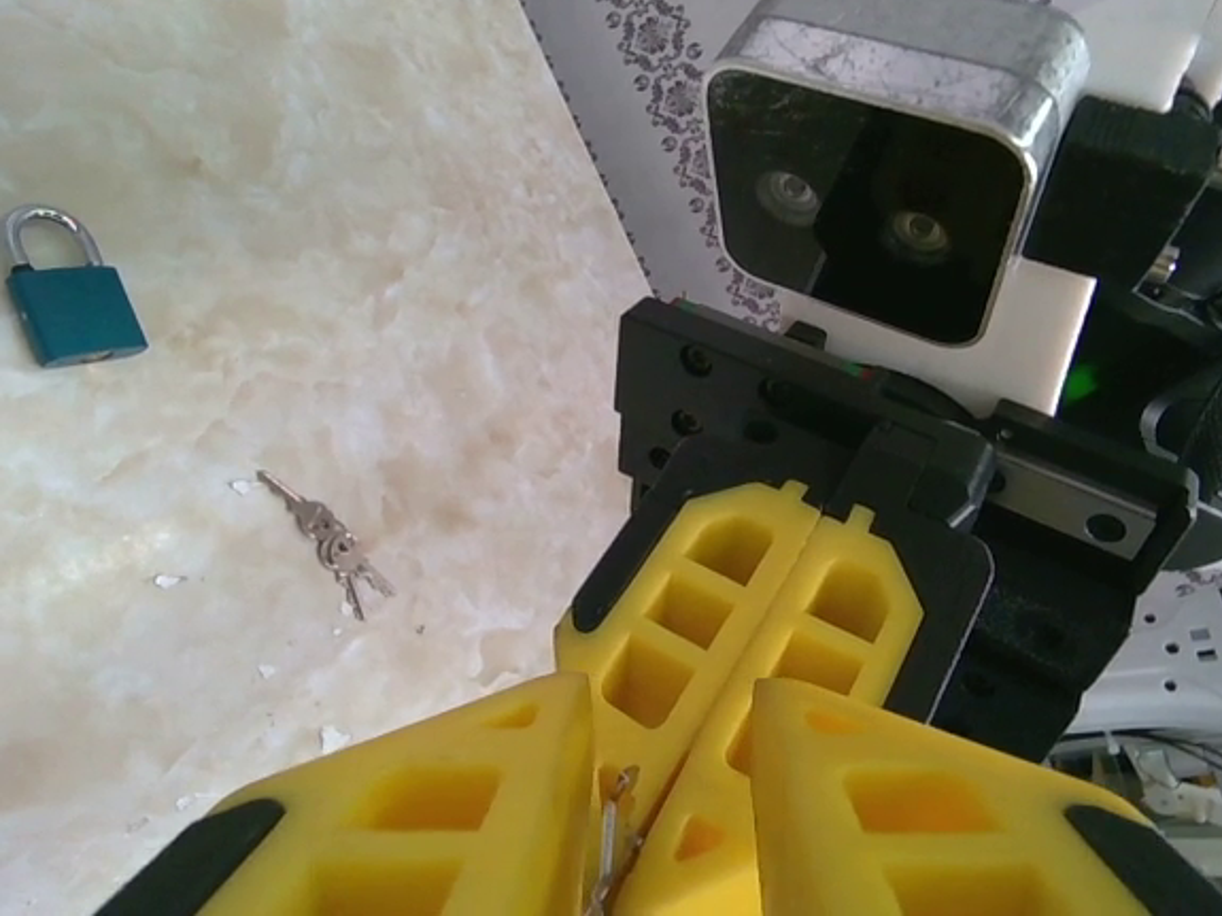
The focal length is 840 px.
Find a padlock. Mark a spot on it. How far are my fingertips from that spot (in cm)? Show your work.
Where the fingertips would meet: at (673, 718), depth ≈ 9.4 cm
Padlock: at (77, 315), depth ≈ 31.1 cm
Ahead = object depth - fingertip depth = 31.1 - 9.4 = 21.7 cm
Right of the fingertips ≈ -22.2 cm
Down from the fingertips ≈ -7.1 cm
Straight-line distance = sqrt(ahead^2 + right^2 + down^2) = sqrt(21.7^2 + (-22.2)^2 + (-7.1)^2) = 31.8 cm
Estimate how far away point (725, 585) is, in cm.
12.3
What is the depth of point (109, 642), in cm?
29.7
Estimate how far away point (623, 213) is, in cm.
79.1
